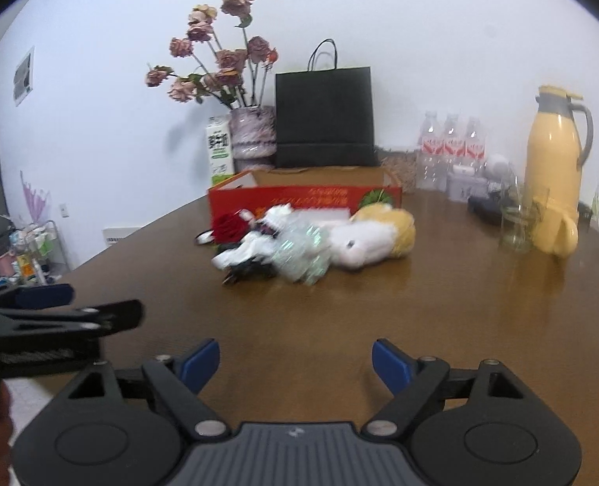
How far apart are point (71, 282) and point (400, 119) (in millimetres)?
836

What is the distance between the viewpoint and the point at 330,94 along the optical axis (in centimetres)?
65.2

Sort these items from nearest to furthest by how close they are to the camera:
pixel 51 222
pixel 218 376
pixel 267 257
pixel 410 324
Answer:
pixel 218 376
pixel 410 324
pixel 267 257
pixel 51 222

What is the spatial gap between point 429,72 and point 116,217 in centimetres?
134.4

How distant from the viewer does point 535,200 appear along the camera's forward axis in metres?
0.366

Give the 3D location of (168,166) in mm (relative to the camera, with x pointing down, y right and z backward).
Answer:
(-293, -482, -984)

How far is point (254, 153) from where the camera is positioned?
75.2 cm

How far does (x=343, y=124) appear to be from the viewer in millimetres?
672

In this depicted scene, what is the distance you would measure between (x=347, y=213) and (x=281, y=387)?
1.049 feet

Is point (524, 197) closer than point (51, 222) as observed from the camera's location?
Yes

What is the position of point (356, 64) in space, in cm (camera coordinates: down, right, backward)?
(-50.3, 15.6, -69.3)

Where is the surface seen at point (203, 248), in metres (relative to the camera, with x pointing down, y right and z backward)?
(0.006, -0.147, -0.431)

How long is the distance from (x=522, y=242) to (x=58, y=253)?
7.075 feet

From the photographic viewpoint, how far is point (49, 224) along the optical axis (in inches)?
51.15

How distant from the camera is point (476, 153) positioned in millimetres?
649

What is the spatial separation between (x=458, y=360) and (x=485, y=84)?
78.4 cm

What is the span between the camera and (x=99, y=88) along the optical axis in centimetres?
92.5

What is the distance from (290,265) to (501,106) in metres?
0.775

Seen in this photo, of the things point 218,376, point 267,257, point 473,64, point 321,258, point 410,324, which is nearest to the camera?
point 218,376

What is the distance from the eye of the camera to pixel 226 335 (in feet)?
0.786

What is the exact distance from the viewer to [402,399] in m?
0.064

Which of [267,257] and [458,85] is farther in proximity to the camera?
[458,85]

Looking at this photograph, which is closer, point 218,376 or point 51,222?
point 218,376
